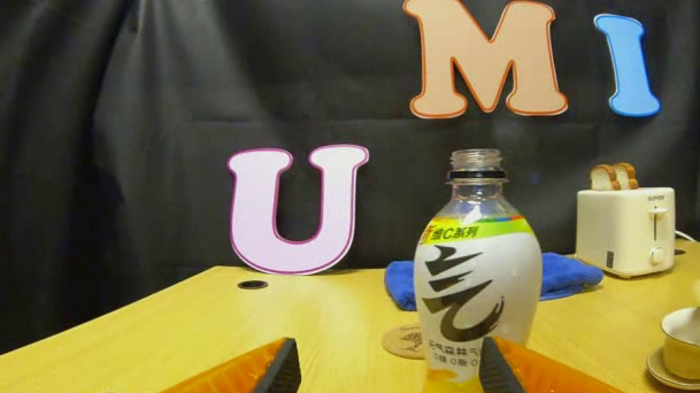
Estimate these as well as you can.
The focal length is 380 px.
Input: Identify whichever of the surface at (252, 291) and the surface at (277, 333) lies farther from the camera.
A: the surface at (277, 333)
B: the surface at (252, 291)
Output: B: the surface at (252, 291)
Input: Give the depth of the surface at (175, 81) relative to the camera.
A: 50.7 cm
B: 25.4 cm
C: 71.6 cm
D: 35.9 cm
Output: C: 71.6 cm
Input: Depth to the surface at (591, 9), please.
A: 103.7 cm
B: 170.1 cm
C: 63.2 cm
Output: C: 63.2 cm
